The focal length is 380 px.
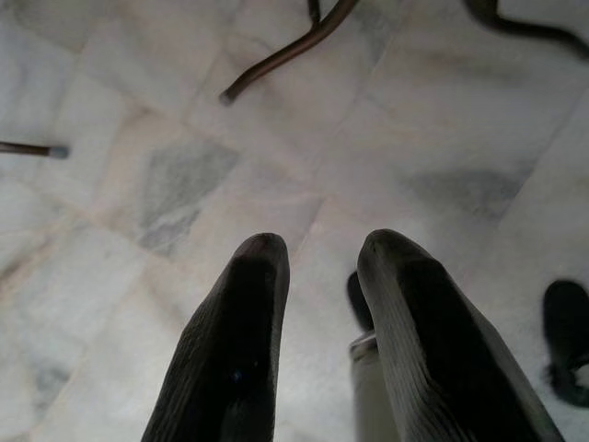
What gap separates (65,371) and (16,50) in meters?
0.71

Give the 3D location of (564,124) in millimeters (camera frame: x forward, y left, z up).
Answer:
(621, -446, 162)

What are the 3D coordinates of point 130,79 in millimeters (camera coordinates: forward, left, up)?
(791, 354, 301)

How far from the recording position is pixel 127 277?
0.73 metres

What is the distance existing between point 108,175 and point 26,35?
401 millimetres

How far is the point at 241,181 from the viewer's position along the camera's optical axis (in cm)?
69.7

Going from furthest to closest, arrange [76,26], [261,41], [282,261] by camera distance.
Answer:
[76,26] → [261,41] → [282,261]

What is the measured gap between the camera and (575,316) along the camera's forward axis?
0.59m

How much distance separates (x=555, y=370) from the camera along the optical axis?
0.59 meters

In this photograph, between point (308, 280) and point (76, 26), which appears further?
point (76, 26)

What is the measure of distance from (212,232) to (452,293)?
66.3 cm

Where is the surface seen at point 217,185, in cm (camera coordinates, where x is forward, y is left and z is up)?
(70.4, 15.0, 6.8)

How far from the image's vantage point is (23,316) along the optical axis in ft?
2.53

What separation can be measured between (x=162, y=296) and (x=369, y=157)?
465 mm

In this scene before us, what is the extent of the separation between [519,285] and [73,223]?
2.773 feet

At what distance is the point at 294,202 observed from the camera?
0.68 m

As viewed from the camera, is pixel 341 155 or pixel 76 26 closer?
pixel 341 155

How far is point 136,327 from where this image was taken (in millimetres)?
721

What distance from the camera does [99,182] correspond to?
2.501ft

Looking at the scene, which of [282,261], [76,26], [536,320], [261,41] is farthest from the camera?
[76,26]

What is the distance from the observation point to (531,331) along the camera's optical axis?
603 mm

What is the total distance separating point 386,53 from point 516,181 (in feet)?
1.03

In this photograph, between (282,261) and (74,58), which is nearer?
(282,261)
